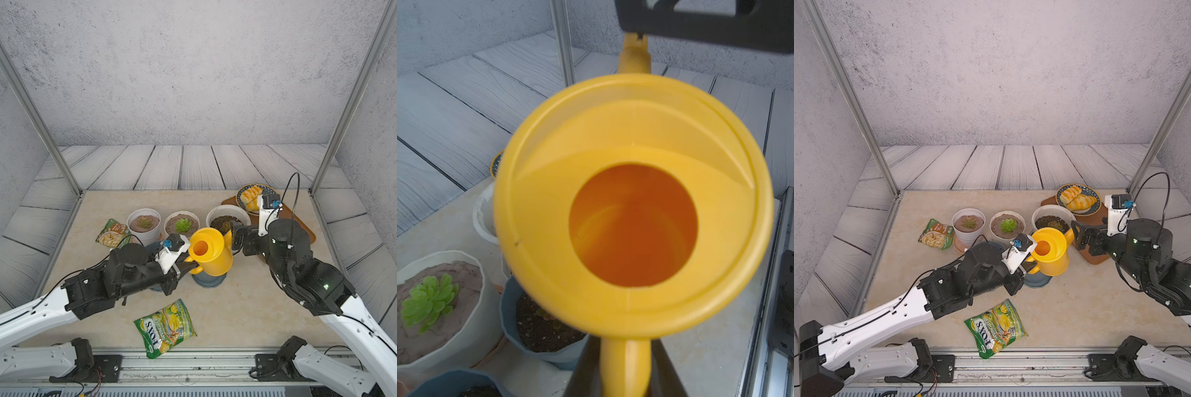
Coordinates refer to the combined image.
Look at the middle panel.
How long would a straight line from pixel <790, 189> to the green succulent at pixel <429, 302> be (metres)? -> 0.755
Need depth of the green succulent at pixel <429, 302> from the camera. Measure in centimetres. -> 28.4
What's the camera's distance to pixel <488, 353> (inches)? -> 13.0
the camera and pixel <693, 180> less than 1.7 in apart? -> no
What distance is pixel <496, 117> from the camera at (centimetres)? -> 64.4
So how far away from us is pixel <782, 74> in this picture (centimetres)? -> 45.4
